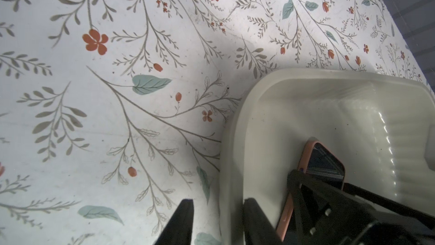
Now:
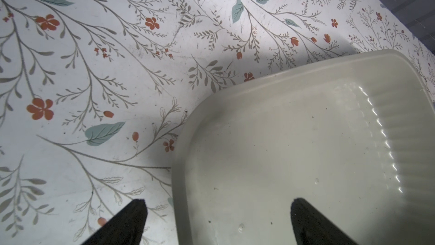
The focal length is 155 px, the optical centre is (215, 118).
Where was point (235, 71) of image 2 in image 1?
[277, 64]
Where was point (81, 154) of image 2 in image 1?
[125, 98]
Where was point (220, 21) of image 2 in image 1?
[271, 14]
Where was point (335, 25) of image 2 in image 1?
[366, 51]
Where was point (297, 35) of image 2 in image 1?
[334, 49]
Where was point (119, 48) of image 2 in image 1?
[179, 8]
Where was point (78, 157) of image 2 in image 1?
[121, 100]
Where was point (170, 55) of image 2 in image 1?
[223, 29]
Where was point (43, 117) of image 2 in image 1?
[96, 50]
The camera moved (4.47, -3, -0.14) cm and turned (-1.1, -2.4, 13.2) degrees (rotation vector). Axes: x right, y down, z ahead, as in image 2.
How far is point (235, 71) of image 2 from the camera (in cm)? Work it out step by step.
Same point in image 1: (277, 64)
Lens distortion: small
Without the rotation = (277, 64) rotated by (1.1, 2.4, -13.2) degrees = (270, 46)
Parallax in x = 270 − 235 = 35 px
Pixels from centre = 270 − 215 = 55 px
Depth = (focal length × move right − pixels from centre × move ahead) / parallax = (155 × 4.47 − 55 × (-0.14)) / 35 = (692.85 − (-7.7)) / 35 = 700.55 / 35 = 20.0 cm
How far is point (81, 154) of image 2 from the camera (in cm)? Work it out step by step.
Same point in image 1: (125, 98)
Lens distortion: small
Without the rotation = (125, 98) rotated by (1.1, 2.4, -13.2) degrees = (131, 115)
Parallax in x = 131 − 81 = 50 px
Pixels from centre = 131 − 215 = -84 px
Depth = (focal length × move right − pixels from centre × move ahead) / parallax = (155 × 4.47 − (-84) × (-0.14)) / 50 = (692.85 − 11.76) / 50 = 681.09 / 50 = 13.6 cm
